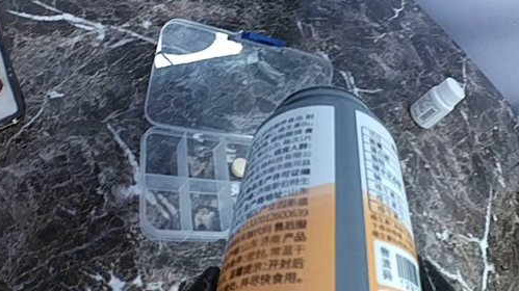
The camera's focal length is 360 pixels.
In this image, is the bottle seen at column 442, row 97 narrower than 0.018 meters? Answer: No
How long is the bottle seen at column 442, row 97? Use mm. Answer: 64 millimeters
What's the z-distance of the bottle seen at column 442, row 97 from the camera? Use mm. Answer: 366 millimeters
